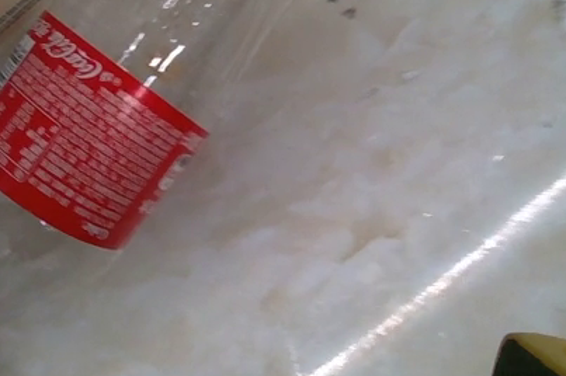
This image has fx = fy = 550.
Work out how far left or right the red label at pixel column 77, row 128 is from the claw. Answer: 3.7 centimeters to the left
